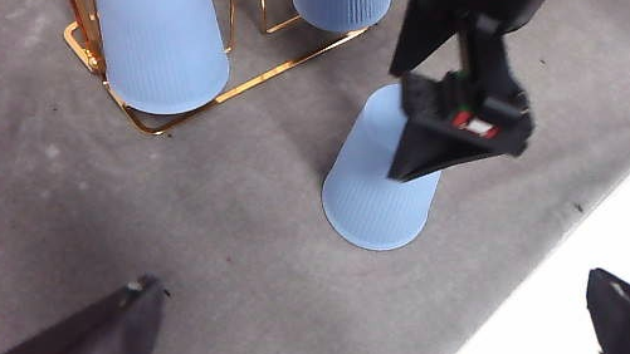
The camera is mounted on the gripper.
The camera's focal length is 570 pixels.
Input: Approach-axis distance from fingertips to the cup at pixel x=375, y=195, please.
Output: 23.9 cm along the approach axis.
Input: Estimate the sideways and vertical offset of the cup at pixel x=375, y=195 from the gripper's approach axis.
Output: Go 0.2 cm to the left and 8.9 cm down.
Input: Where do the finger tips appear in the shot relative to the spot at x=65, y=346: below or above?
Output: In the shot, the finger tips are above the spot at x=65, y=346.
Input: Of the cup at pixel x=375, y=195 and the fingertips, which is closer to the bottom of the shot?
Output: The fingertips are closer to the bottom edge than the cup at pixel x=375, y=195.
